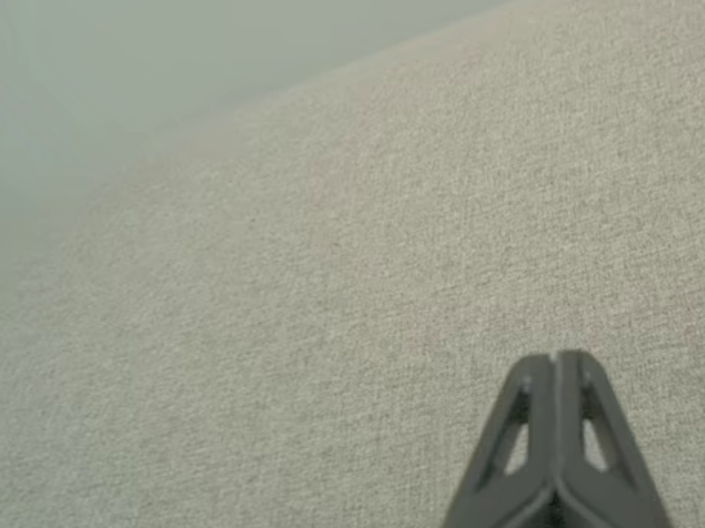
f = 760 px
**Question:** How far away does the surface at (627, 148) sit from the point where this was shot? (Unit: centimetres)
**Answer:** About 27.3 centimetres.

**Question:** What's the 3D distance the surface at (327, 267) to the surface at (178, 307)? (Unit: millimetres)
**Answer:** Close to 83 millimetres.

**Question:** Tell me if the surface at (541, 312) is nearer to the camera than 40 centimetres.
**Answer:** Yes.

